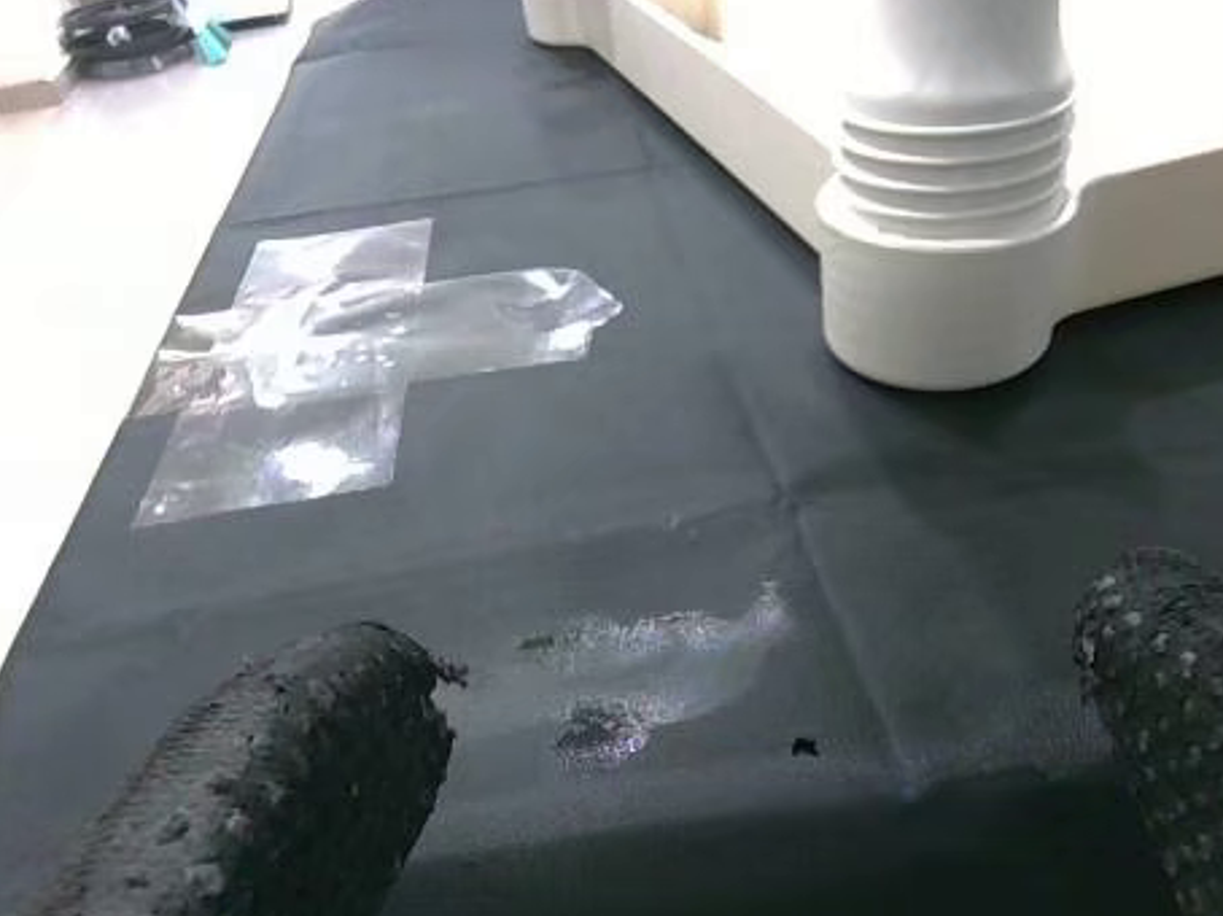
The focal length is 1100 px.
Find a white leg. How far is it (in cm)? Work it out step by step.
Location: (944, 208)
Endpoints: (836, 154), (1065, 154)
Span in the image = 1065 − 836 = 229 px
True span ≈ 4.2 cm
Distance from the camera = focal length × true span / span in the image = 1100 × 4.2 / 229 = 20.2 cm
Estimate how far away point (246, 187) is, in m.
0.36
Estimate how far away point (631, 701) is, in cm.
17.0
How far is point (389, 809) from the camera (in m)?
0.09
